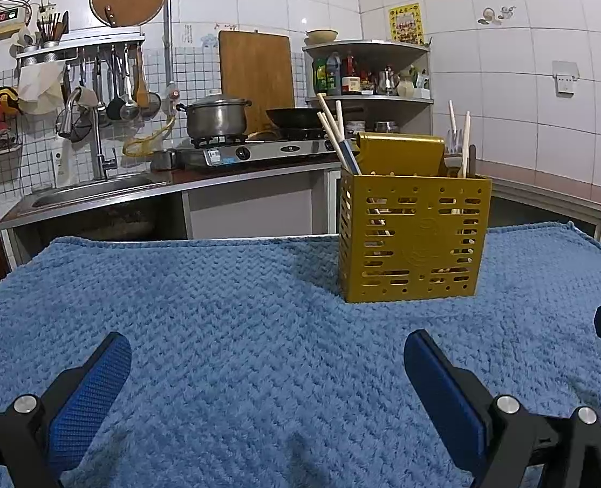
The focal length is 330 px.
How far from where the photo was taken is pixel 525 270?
1.277ft

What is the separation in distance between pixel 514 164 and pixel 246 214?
1382 millimetres

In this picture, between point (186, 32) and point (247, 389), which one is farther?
point (186, 32)

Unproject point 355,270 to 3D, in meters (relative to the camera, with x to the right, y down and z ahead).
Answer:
(0.055, 0.026, 0.326)

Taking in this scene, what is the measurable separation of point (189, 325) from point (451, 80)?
1912mm

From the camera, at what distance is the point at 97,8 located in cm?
101.7

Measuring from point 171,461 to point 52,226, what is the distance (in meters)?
0.991

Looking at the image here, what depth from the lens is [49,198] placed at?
96.3 cm

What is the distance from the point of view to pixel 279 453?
170 millimetres

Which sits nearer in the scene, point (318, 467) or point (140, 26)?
point (318, 467)

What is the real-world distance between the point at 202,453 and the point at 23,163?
152.1 cm

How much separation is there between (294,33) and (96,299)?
1.888 meters

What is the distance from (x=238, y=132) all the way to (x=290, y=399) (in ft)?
3.937

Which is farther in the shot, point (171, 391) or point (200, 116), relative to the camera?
point (200, 116)

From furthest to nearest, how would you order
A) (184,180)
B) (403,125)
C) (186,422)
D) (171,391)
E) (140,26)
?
(403,125)
(140,26)
(184,180)
(171,391)
(186,422)

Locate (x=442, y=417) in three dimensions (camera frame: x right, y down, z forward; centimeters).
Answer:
(4.1, 4.8, 7.8)

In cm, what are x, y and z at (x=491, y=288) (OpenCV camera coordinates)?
(23.2, 5.3, 35.2)

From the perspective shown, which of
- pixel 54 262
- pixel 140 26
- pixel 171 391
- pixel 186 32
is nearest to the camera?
pixel 171 391

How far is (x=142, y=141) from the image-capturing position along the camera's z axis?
1.318 m

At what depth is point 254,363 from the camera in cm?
24.9

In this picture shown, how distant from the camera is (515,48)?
1217 millimetres

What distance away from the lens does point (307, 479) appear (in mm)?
153

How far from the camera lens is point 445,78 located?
1.619 meters
